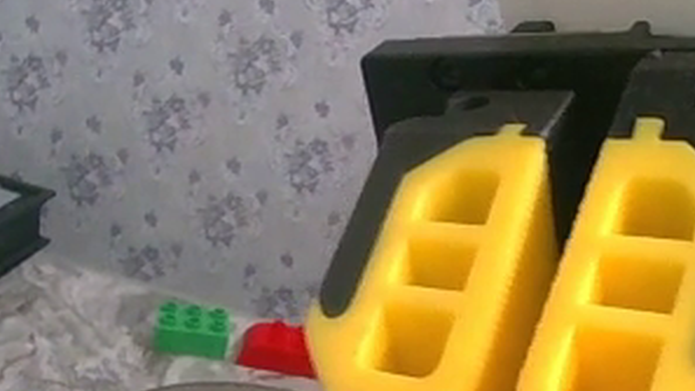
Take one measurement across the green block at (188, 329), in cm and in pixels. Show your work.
Real size ≈ 4.7 cm
Edges: (156, 326), (228, 333)
Size in pixels = √((228 − 156)² + (333 − 326)²) = 72 px
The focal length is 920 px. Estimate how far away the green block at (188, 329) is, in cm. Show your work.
Distance = focal length × real size / size in pixels = 920 × 4.7 / 72 = 60.1 cm
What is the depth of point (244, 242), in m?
0.745
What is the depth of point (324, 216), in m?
0.730
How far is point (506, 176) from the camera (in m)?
0.128
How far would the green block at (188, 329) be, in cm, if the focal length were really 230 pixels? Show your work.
Distance = focal length × real size / size in pixels = 230 × 4.7 / 72 = 15.0 cm
